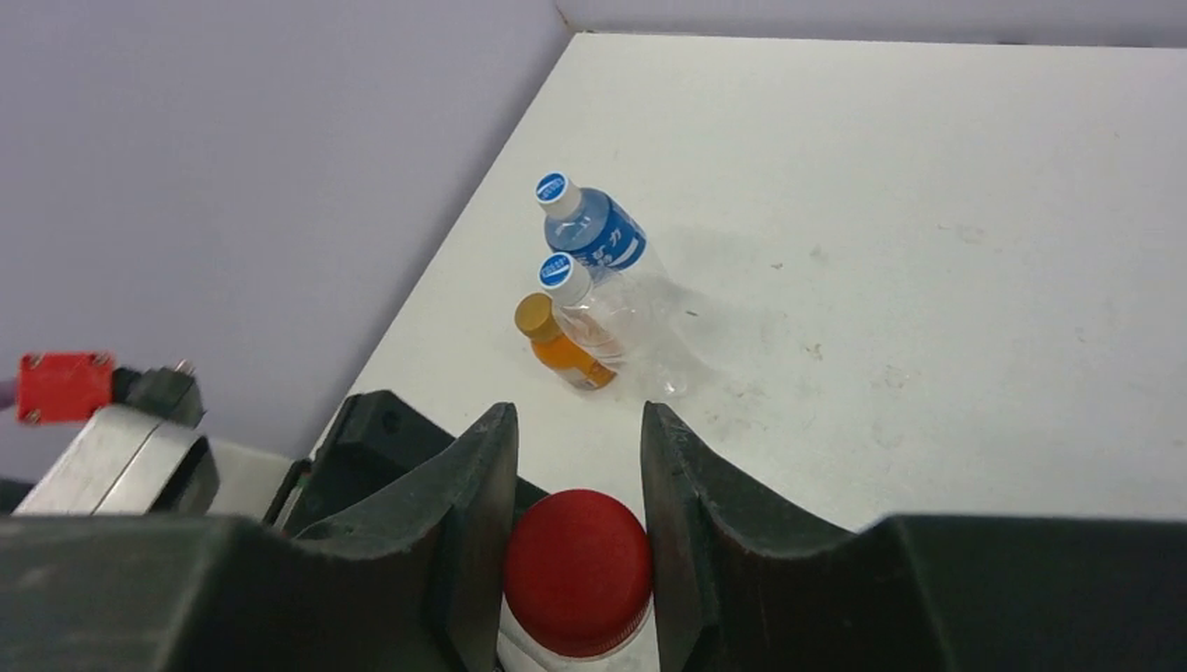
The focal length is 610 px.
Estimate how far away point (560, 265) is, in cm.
42.3
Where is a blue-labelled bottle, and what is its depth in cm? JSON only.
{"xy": [591, 230], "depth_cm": 48.2}
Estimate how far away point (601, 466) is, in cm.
57.7
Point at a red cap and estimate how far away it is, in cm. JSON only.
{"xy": [578, 552], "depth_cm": 11.5}
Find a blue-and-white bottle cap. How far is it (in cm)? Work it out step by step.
Position in the image: (557, 195)
Edge pixels: (541, 179), (573, 210)
Size in pixels = √((573 - 541)² + (210 - 179)²) = 45 px
Physical size ≈ 3.4 cm
Depth = focal length · physical size / size in pixels = 610 · 3.4 / 45 = 46.1 cm
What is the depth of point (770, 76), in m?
0.685
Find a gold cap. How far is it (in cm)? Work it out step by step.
Position in the image: (538, 325)
Edge pixels: (528, 295), (542, 342)
Size in pixels = √((542 - 528)² + (342 - 295)²) = 49 px
Physical size ≈ 4.4 cm
Depth = focal length · physical size / size in pixels = 610 · 4.4 / 49 = 54.8 cm
